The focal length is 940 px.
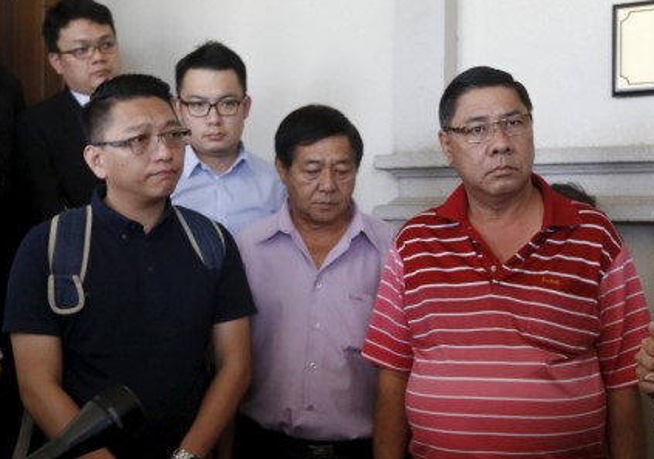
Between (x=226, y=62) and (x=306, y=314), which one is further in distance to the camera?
(x=226, y=62)

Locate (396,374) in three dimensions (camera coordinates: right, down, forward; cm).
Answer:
(16, 32, 208)

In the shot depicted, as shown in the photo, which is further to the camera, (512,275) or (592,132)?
(592,132)

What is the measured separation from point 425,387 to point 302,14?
2004mm

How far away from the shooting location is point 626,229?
107 inches

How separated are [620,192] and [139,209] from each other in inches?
54.9

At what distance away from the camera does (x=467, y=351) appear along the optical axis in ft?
6.22

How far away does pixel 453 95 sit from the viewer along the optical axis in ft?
7.04

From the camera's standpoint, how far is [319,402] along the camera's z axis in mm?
2382

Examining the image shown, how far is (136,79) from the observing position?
230 cm

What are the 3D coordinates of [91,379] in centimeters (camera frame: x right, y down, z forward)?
(-51, 33, 209)

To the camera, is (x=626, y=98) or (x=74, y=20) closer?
(x=626, y=98)

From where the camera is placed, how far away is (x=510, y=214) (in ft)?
6.75

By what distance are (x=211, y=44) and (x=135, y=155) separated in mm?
939

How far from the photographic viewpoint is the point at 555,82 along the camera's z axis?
289cm

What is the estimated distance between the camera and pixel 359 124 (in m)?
3.37

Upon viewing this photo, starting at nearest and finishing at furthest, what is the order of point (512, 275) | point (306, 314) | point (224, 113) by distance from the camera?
point (512, 275), point (306, 314), point (224, 113)

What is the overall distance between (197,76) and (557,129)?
44.5 inches

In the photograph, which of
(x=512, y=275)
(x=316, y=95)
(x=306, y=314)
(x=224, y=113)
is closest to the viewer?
(x=512, y=275)

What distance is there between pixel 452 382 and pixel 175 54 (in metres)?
2.46

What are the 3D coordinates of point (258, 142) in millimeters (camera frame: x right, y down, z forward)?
(-262, -338, 3711)

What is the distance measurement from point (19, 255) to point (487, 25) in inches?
67.3

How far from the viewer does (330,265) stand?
247cm
